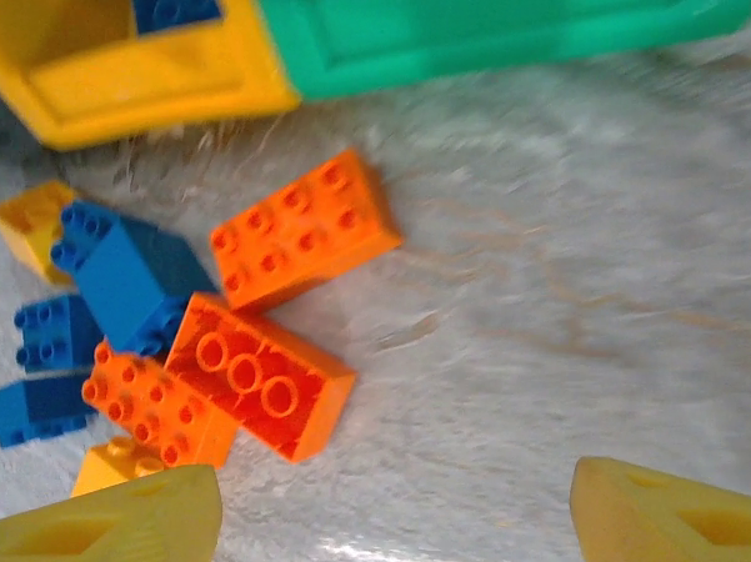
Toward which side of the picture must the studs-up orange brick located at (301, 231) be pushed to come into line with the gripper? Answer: Right.
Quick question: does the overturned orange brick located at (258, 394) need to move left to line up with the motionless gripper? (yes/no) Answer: No.
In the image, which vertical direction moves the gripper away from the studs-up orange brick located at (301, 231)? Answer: Down.
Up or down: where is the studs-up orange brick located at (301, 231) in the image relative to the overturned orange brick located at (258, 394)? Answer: Up.
